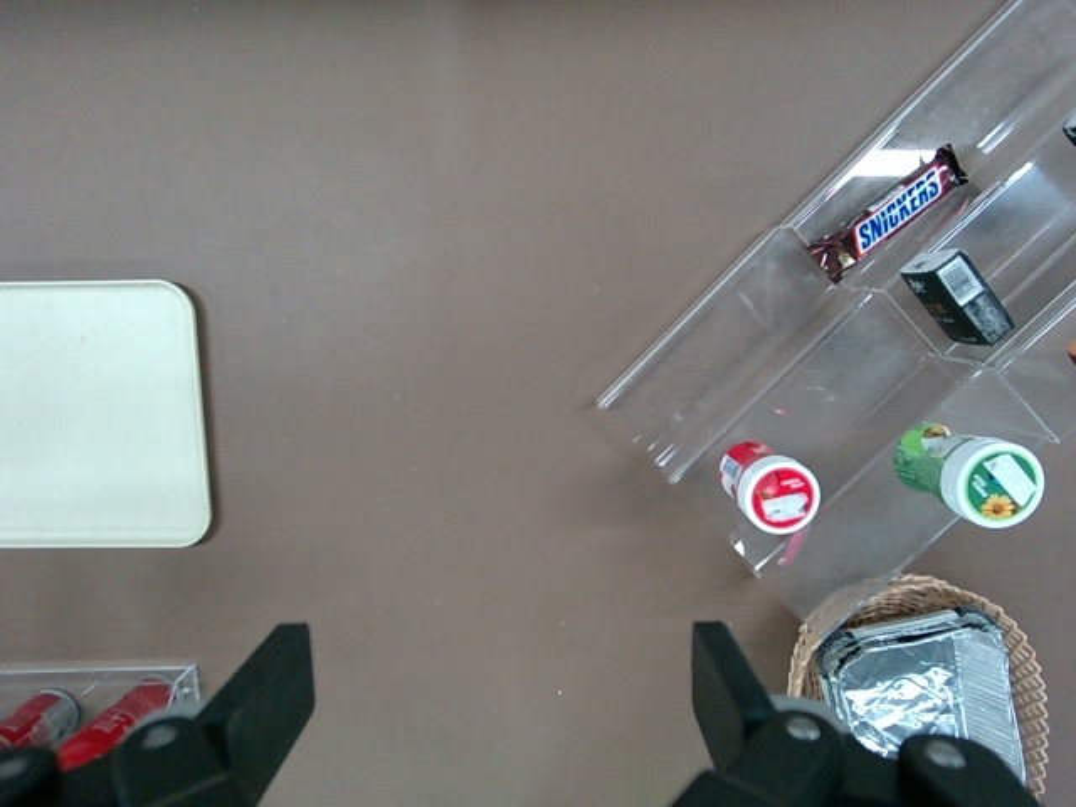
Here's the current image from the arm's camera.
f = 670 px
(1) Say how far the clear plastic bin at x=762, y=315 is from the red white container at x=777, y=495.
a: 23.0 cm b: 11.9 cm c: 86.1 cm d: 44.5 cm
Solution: a
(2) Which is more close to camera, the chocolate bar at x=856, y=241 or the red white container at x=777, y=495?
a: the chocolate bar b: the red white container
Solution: b
